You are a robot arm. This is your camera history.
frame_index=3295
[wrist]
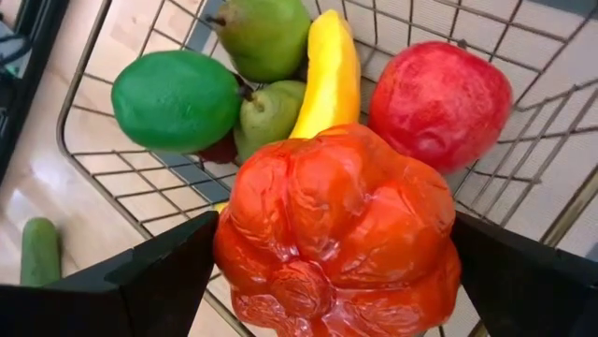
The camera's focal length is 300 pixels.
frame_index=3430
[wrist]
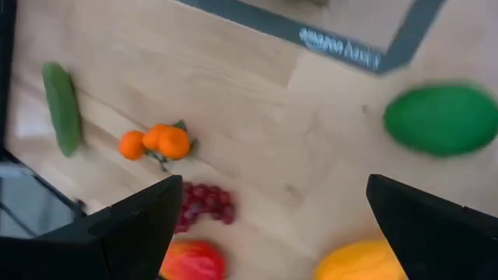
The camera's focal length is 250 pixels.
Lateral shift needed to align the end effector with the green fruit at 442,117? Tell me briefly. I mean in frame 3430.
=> Probably 14.5 cm to the right.
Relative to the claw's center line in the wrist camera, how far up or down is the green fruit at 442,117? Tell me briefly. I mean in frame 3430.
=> Looks like 0.3 cm up.
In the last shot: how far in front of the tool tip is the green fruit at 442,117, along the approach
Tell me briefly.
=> About 10.1 cm, forward only.
